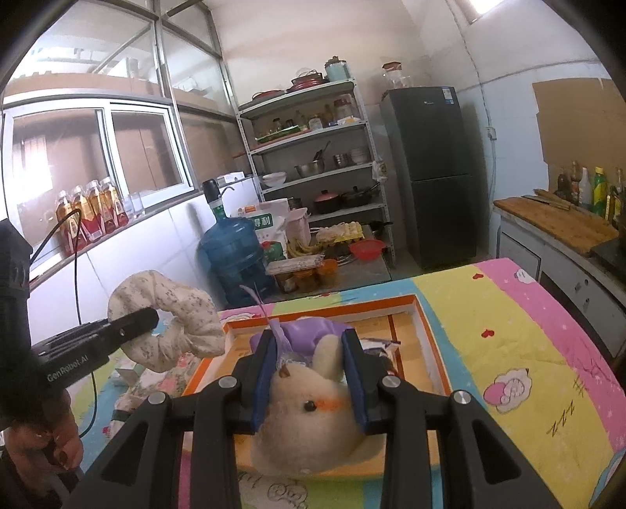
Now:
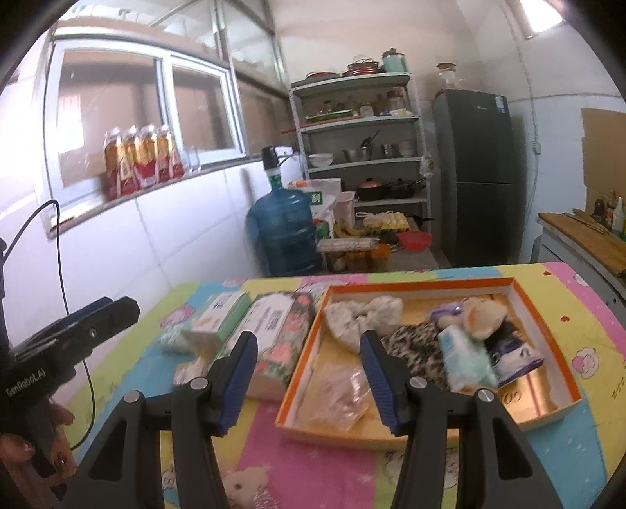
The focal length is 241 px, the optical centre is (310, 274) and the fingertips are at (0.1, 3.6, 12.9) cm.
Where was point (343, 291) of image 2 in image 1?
[245, 325]
